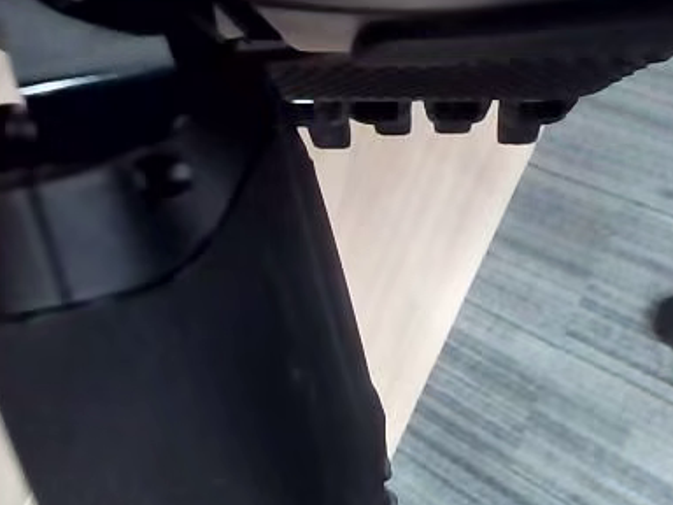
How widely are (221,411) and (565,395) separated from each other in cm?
59.4

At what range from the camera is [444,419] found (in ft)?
2.04

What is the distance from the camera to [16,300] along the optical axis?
0.05 m

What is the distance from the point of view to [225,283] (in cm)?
5.2

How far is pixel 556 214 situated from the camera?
60.3 cm

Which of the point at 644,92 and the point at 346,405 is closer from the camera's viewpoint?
the point at 346,405

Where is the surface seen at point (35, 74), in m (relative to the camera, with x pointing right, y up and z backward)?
(-0.027, 0.016, -0.050)

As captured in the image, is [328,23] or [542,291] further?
[542,291]

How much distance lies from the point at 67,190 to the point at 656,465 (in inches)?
24.64

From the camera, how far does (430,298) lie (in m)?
0.60

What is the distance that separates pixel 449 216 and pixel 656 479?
342 millimetres

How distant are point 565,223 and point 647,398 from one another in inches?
8.11

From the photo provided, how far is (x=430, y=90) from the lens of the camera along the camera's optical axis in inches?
2.95

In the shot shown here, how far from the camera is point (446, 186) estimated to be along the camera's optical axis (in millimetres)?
599

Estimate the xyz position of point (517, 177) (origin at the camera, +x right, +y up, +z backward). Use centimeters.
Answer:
(22.1, 9.0, -62.4)

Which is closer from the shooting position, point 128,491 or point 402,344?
point 128,491

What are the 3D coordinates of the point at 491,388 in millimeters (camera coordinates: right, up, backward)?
(180, -159, -604)

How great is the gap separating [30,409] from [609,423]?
608 mm

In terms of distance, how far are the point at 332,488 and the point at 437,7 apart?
54 mm

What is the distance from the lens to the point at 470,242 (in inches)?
23.75

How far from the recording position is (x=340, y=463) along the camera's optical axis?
0.211ft
